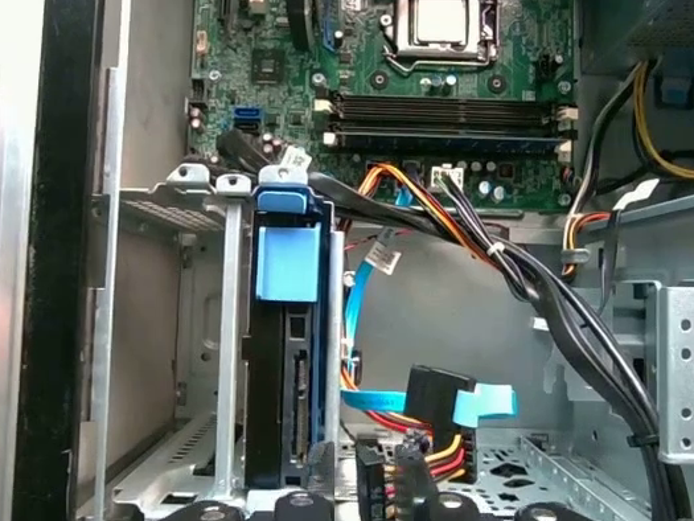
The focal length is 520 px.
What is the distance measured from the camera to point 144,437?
262 mm

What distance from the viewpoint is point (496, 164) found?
0.329 m

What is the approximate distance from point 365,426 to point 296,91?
21.5 centimetres

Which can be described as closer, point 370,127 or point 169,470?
point 169,470

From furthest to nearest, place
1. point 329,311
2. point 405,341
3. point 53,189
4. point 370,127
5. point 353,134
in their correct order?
point 405,341 > point 370,127 > point 353,134 > point 329,311 > point 53,189

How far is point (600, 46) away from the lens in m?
0.322

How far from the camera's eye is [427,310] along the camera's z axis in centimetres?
34.5

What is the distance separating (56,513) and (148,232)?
14.6 centimetres

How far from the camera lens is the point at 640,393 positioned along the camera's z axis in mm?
217

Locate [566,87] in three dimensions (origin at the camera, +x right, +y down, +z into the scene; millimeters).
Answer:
(139, -110, 333)

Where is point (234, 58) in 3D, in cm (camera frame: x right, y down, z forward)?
(-7.2, -12.9, 33.1)

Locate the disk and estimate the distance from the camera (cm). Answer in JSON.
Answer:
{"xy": [288, 385], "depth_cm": 18.8}

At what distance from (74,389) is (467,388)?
0.445ft

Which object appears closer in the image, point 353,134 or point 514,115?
point 353,134

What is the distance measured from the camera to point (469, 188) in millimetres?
330

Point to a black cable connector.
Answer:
(381, 493)

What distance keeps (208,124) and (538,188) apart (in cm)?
21.3

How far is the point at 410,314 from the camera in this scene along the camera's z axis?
0.345 m

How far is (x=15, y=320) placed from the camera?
33.8 centimetres
